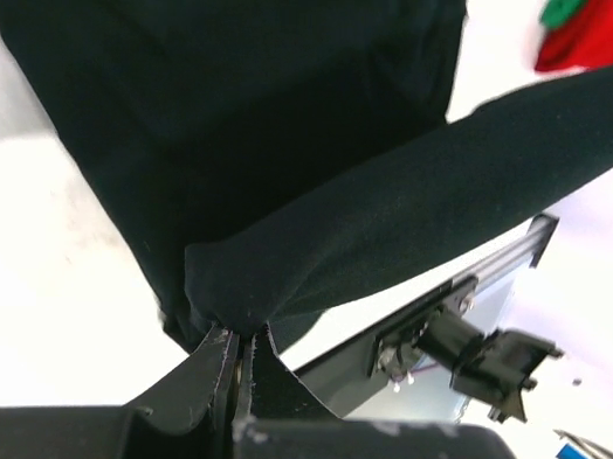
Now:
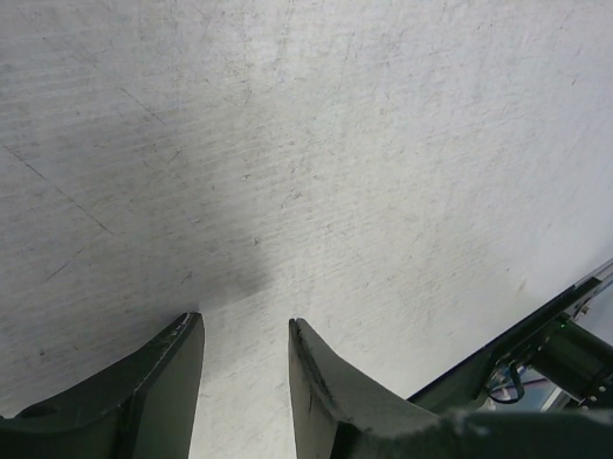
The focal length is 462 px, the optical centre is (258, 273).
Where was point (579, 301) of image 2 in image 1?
[458, 294]
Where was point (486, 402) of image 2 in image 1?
[389, 382]
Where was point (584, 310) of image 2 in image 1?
[466, 301]
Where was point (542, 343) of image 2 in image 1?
[422, 329]
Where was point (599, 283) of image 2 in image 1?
[478, 280]
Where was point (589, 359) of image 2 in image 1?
[456, 339]
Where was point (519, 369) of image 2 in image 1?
[408, 352]
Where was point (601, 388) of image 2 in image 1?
[464, 362]
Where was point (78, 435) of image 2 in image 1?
on the gripper
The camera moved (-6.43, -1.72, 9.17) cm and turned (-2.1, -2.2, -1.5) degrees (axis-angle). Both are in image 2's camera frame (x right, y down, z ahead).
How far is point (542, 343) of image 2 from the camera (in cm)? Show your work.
Match in image 1: (422, 329)
Lens distortion: small
Corrected for the turn = (422, 329) rotated by (2.1, 2.2, 1.5) degrees = (440, 317)
Disparity in x = 440 - 542 = -102 px
Pixels from centre = 440 - 258 = 182 px
Depth = (focal length · move right - pixels from centre · move ahead) / disparity = (462 · (-6.43) - 182 · 9.17) / (-102) = (-2970.66 - 1668.94) / (-102) = -4639.6 / (-102) = 45.5 cm
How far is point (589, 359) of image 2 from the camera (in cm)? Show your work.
Match in image 1: (456, 339)
Lens distortion: small
Corrected for the turn = (456, 339) rotated by (2.1, 2.2, 1.5) degrees = (475, 328)
Disparity in x = 475 - 589 = -114 px
Pixels from centre = 475 - 258 = 217 px
Depth = (focal length · move right - pixels from centre · move ahead) / disparity = (462 · (-6.43) - 217 · 9.17) / (-114) = (-2970.66 - 1989.89) / (-114) = -4960.55 / (-114) = 43.5 cm
